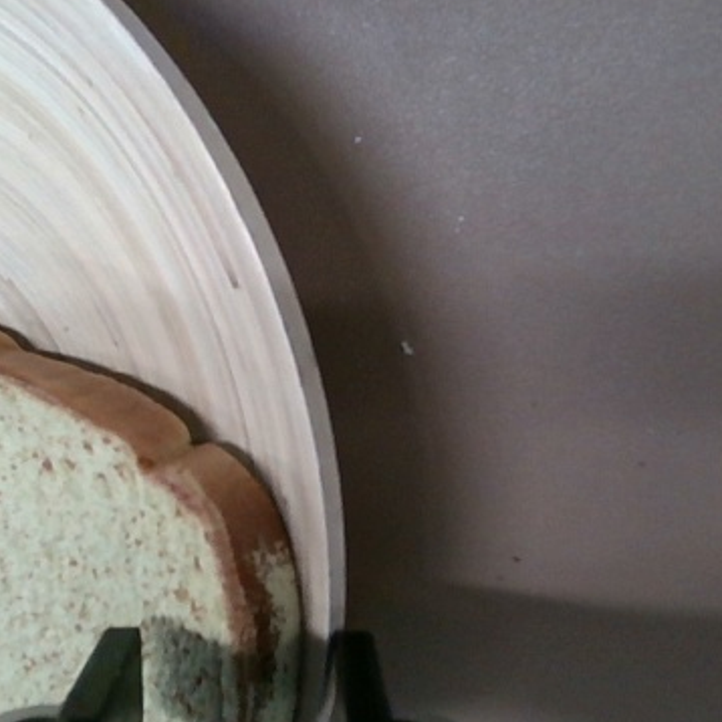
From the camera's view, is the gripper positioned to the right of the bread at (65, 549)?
Yes.
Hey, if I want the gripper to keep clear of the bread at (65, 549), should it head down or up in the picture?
Down.
